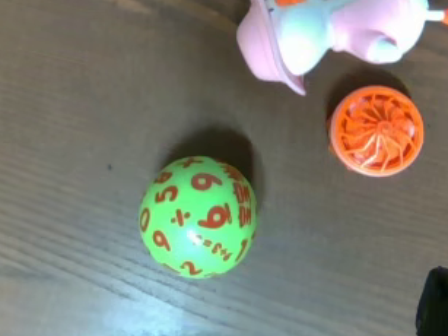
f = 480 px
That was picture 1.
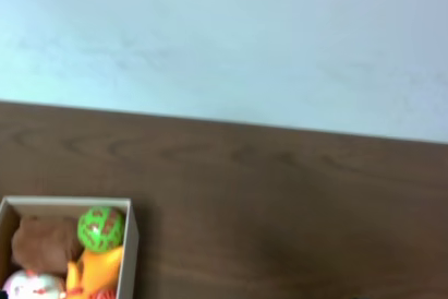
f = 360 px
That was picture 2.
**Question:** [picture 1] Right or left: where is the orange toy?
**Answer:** right

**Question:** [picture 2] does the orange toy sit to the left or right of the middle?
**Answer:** left

